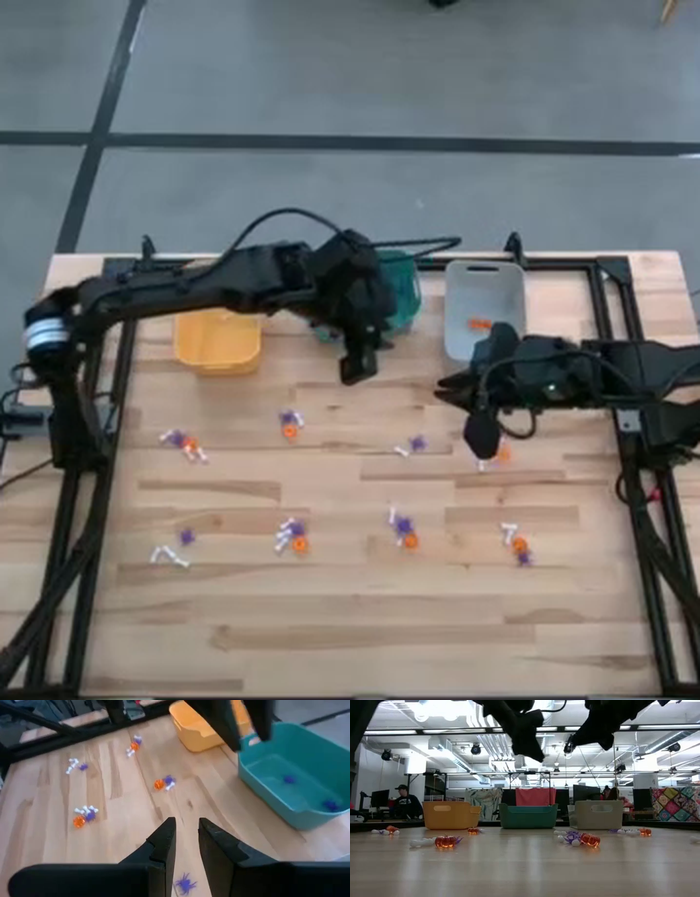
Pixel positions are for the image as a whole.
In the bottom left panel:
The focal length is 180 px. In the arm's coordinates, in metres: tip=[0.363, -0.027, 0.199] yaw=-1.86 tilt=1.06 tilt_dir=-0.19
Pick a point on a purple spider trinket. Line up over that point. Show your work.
Purple spider trinket: pixel (186, 883)
Going straight down, the gripper lands at: (203, 896)
Offset right in the picture ≈ -0.025 m
Offset up in the picture ≈ 0.018 m
Picture right, in the arm's axes = (cos(yaw), sin(yaw)) = (cos(-1.86), sin(-1.86)) = (-0.285, -0.958)
Picture up, in the arm's axes = (-sin(yaw), cos(yaw)) = (0.958, -0.285)
Move = offset right × picture right + offset up × picture up = -0.025 × (-0.285, -0.958) + 0.018 × (0.958, -0.285) = (0.024, 0.019) m
Target = tip + move = (0.363, -0.027) + (0.024, 0.019) = (0.387, -0.008) m
Length of the move = √(0.024² + 0.019²) = 0.031 m
Lined up before moving (within 0.02 m)? 0.031 ≥ 0.02, so no
